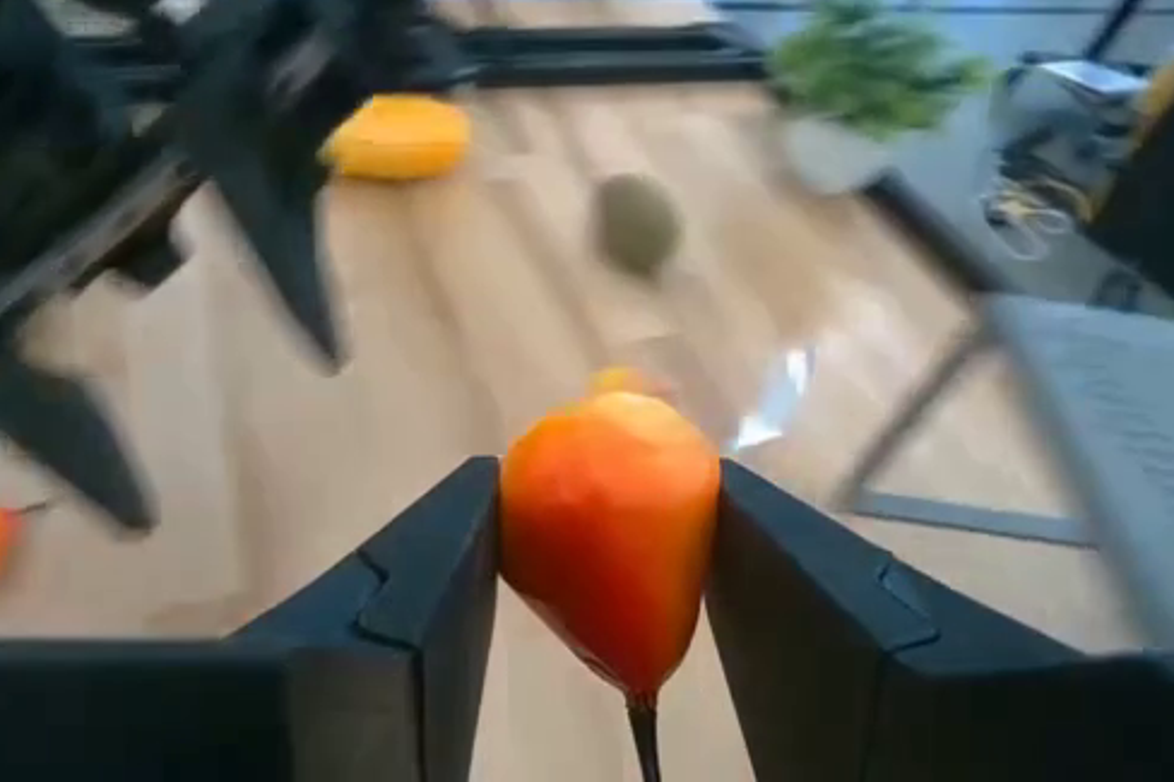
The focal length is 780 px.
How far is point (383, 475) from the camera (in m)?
0.394
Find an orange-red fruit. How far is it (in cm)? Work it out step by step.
Position in the image: (607, 496)
Edge pixels: (585, 659), (623, 390)
Size in the image = sqrt((623 - 585)^2 + (659 - 390)^2) = 272 px
True size ≈ 3.2 cm
Depth = focal length * true size / size in the image = 780 * 3.2 / 272 = 9.2 cm
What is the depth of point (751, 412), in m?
0.465
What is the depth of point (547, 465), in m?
0.091
